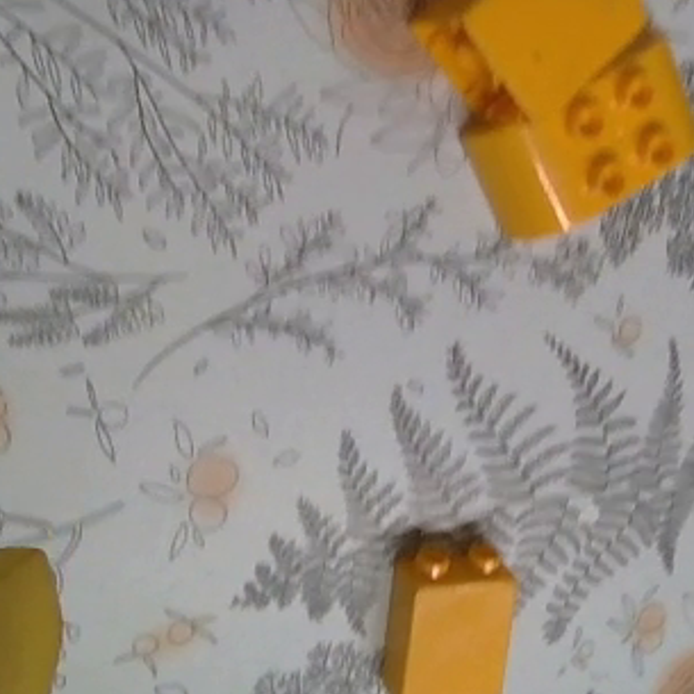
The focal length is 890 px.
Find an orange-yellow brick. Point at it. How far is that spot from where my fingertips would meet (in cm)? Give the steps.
Where the fingertips would meet: pixel (400, 582), depth: about 9.4 cm
Orange-yellow brick: pixel (554, 171), depth: about 22.1 cm
Forward = object depth - fingertip depth = 22.1 - 9.4 = 12.7 cm
Right of the fingertips: about 4.1 cm
Down from the fingertips: about -5.6 cm
Distance = sqrt(forward^2 + right^2 + down^2) = sqrt(12.7^2 + 4.1^2 + (-5.6)^2) = 14.5 cm
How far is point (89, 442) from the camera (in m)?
0.21
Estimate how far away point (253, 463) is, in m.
0.23
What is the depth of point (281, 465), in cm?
23.1
